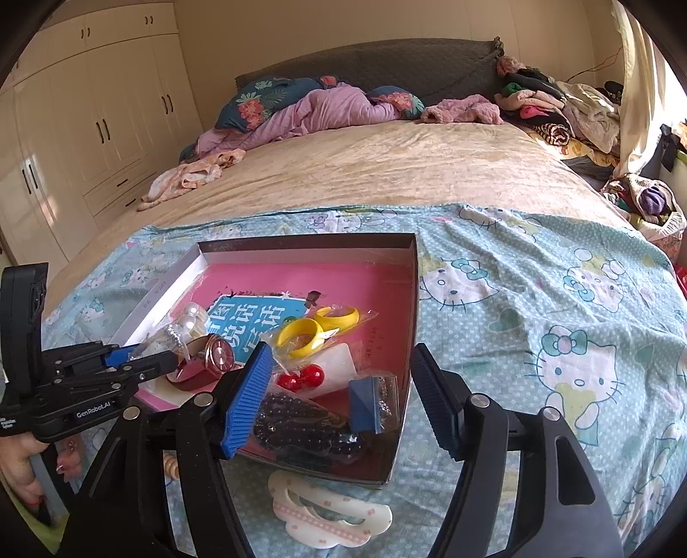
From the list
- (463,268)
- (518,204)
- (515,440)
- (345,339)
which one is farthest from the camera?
(518,204)

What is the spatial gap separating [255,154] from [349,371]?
1.189 meters

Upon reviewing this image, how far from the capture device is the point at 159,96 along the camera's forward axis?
1.606 meters

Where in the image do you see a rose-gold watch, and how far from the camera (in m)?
(215, 356), 0.188 m

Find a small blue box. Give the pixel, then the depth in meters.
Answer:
(365,404), 0.123 meters

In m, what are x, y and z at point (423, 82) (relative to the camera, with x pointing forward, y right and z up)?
(1.338, 0.555, 1.342)

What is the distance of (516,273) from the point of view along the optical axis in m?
0.229

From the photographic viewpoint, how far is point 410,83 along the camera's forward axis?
4.495 ft

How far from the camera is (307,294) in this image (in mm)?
266

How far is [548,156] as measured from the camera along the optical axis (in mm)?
552

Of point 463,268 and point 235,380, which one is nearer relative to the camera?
point 235,380

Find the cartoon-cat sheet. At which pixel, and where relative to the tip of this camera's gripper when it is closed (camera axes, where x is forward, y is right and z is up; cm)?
(558,326), offset (3.5, 18.3, -0.2)

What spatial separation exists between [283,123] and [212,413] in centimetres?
151.2

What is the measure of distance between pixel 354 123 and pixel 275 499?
4.786 ft

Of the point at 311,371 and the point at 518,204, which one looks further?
the point at 518,204

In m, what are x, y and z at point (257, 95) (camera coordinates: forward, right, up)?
(1.105, -0.448, 1.003)

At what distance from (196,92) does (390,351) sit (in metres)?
3.169

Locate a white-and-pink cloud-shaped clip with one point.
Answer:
(331,515)

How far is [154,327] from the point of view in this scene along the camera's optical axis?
26.4 cm

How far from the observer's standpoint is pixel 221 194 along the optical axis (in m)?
0.657

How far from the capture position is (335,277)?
279 millimetres
